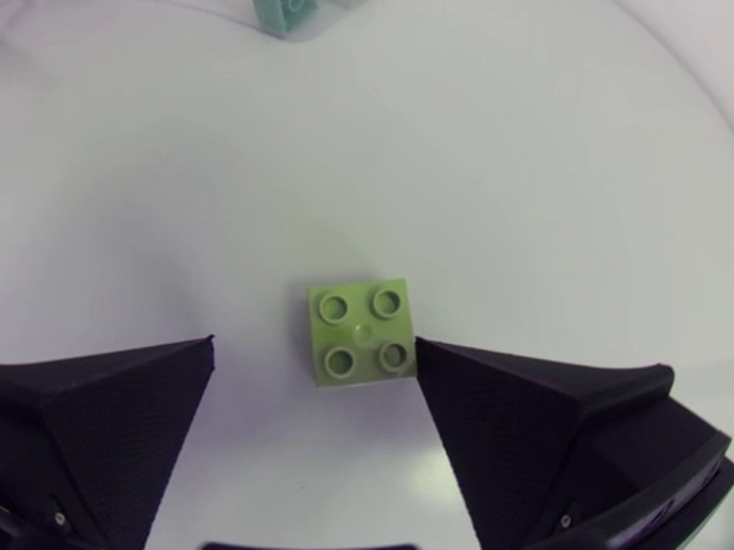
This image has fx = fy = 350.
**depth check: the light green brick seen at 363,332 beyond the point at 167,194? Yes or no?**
no

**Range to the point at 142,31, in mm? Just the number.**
153

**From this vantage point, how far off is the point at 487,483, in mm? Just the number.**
68

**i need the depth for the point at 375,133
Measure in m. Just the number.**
0.147

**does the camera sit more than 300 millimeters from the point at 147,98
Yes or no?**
no

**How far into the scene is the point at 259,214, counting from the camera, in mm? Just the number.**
131

